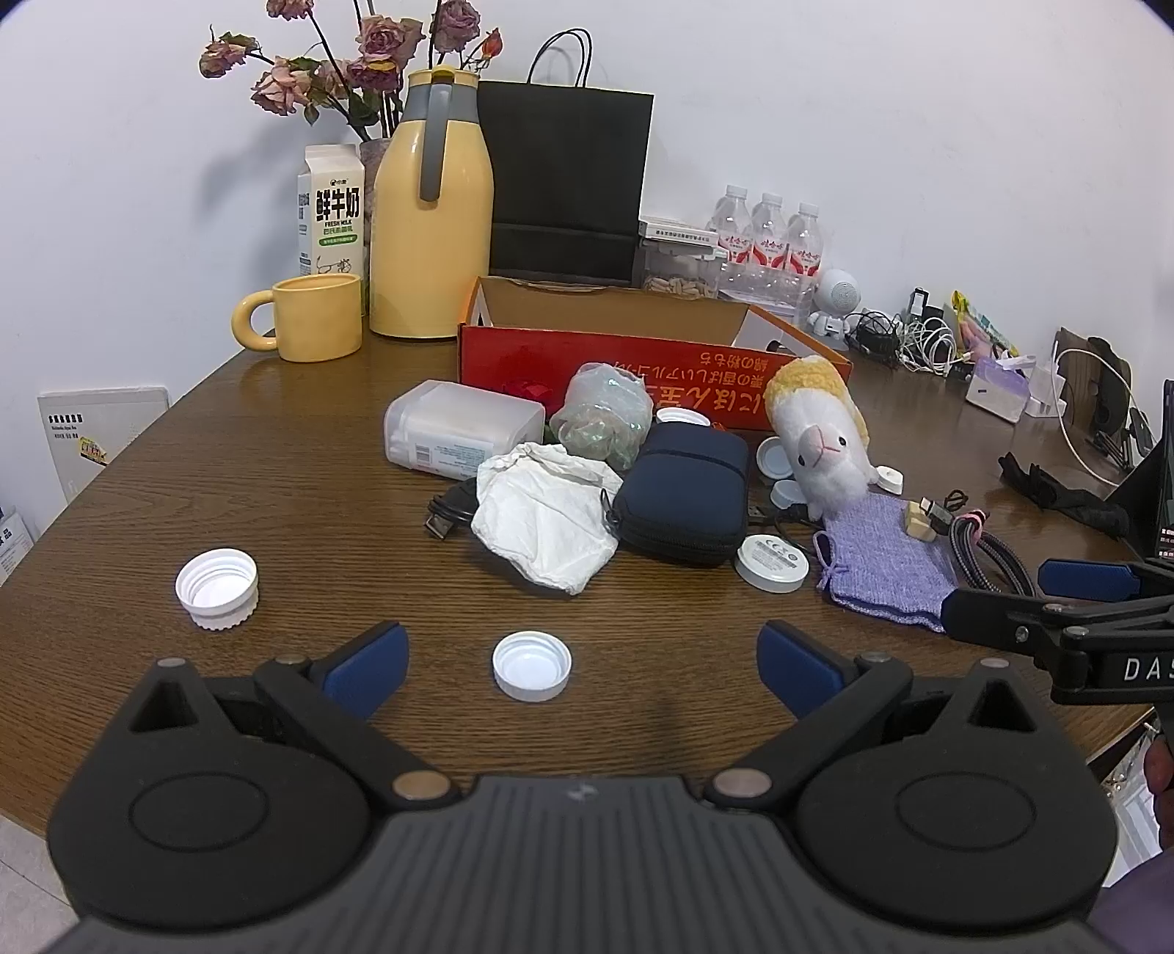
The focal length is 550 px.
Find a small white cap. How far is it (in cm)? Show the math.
Location: (532, 664)
Opposite edges: (493, 666), (571, 666)
Apparent size = 571 - 493 = 78 px
Actual size: about 3.0 cm
Distance from the camera = focal length * actual size / apparent size = 550 * 3.0 / 78 = 21.2 cm
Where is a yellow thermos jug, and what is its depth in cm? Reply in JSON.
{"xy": [434, 180], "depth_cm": 46.6}
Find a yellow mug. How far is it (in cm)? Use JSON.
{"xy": [315, 310], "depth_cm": 46.4}
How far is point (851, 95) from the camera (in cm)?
65.0
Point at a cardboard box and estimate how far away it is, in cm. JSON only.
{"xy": [711, 356], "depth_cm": 40.2}
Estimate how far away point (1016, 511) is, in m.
0.387
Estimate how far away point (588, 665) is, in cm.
21.4
